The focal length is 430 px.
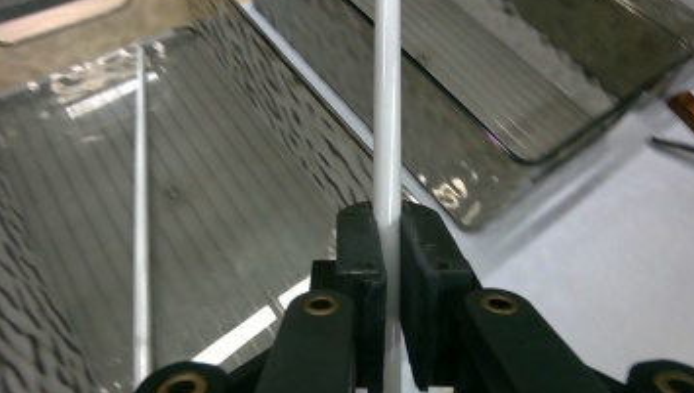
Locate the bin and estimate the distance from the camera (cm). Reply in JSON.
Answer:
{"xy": [24, 294], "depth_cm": 18.0}

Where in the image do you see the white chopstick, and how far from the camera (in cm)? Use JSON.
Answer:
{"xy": [388, 118], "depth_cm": 9.6}

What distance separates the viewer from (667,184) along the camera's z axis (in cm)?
28.8

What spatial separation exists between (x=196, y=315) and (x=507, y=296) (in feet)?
0.60

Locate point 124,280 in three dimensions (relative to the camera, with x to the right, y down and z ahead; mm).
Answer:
(-117, 44, 222)

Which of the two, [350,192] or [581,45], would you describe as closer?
[350,192]

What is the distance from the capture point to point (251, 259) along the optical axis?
0.769 feet

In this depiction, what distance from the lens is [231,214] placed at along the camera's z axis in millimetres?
247

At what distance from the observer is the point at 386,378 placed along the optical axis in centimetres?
9.1

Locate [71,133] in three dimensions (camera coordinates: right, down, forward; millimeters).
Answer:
(-173, -39, 266)

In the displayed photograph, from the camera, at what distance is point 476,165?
0.21 metres

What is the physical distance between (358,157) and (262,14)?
0.20 metres

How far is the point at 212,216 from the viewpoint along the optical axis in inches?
9.66

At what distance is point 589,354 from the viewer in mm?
225

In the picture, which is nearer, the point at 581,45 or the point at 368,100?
the point at 368,100

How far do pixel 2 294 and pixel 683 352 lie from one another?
12.96 inches

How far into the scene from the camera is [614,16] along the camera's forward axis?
266 mm

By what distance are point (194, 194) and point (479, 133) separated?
0.16 m

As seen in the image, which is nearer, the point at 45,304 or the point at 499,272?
the point at 45,304
